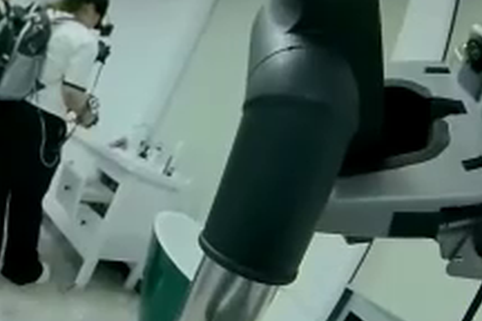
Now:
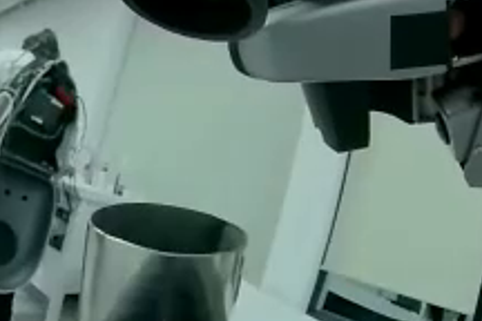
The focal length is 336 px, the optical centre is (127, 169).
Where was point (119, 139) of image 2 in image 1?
[177, 120]
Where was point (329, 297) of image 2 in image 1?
[349, 317]
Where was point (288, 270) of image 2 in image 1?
[315, 281]
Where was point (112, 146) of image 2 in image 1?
[169, 126]
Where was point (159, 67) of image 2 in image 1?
[229, 58]
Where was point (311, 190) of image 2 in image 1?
hidden
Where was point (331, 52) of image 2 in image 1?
moved
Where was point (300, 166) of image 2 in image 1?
hidden
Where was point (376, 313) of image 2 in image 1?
out of view
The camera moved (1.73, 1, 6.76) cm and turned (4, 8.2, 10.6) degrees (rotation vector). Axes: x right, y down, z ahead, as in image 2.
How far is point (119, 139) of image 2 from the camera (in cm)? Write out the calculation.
Match in image 1: (177, 120)
Lens distortion: small
With the camera's turn undone = (177, 120) rotated by (-4, -8.2, -10.6) degrees = (121, 140)
Parallax in x = 121 − 119 = 2 px, too small to triangulate
Depth ≈ 252.3 cm
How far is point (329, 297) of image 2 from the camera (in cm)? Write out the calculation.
Match in image 1: (349, 317)
Lens distortion: too large to triangulate
Depth ≈ 176.3 cm
